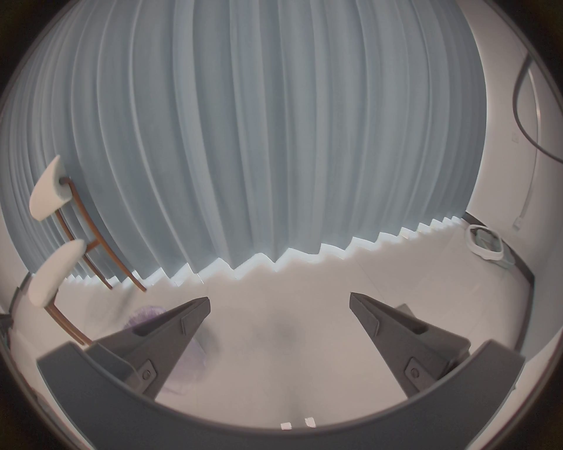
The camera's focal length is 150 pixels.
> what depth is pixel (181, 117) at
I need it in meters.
0.400m.
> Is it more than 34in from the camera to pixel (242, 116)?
No.
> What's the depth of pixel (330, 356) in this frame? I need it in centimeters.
40.0cm.
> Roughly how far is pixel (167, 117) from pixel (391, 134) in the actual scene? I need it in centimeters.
84.9cm.
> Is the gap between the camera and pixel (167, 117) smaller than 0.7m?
Yes.
